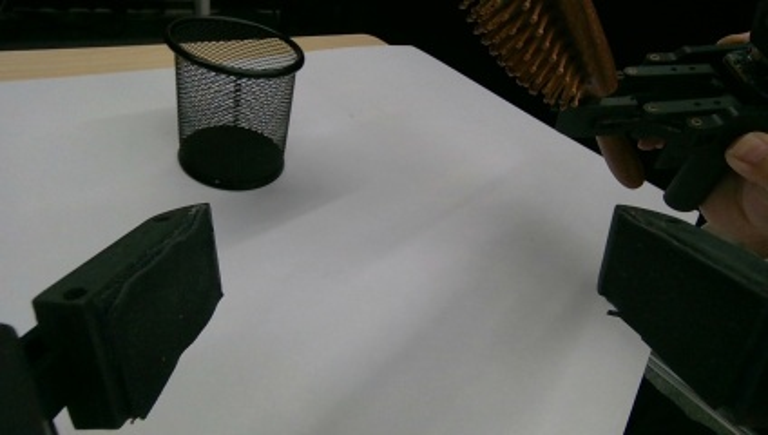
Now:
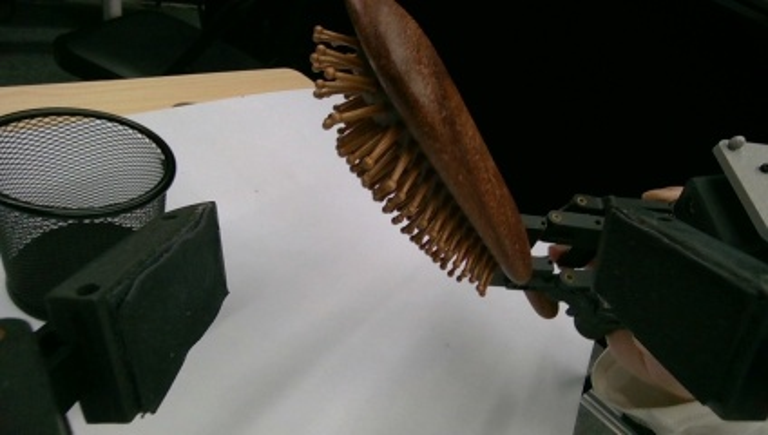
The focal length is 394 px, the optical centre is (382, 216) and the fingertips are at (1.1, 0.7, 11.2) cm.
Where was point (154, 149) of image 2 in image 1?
[285, 47]
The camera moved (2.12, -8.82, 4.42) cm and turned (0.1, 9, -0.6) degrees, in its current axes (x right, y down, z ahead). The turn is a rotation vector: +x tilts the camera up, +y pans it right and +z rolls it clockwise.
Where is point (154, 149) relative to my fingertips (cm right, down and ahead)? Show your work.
In image 1: (285, 47)
Lens distortion: small
Corrected for the turn = (285, 47) rotated by (-0.1, -9, 0.6) degrees = (218, 37)
Parallax in y = 37 - 149 = -112 px
Pixels from centre = 37 - 216 = -179 px
Depth = (focal length * move down - pixels from centre * move ahead) / parallax = (394 * (-8.82) - (-179) * 4.42) / (-112) = (-3475.08 - (-791.18)) / (-112) = -2683.9 / (-112) = 24.0 cm
Right of the camera = (x - centre x) * depth / focal length = (154 - 382) * 24.0 / 394 = -13.9 cm
Down from the camera = (y - centre y) * depth / focal length = (149 - 216) * 24.0 / 394 = -4.1 cm
Offset = (right, down, depth) - fingertips = (-13.9, -4.1, 24.0) - (1.1, 0.7, 11.2) = (-15.0, -4.8, 12.8) cm
Would the fingertips close on that exact spot? no
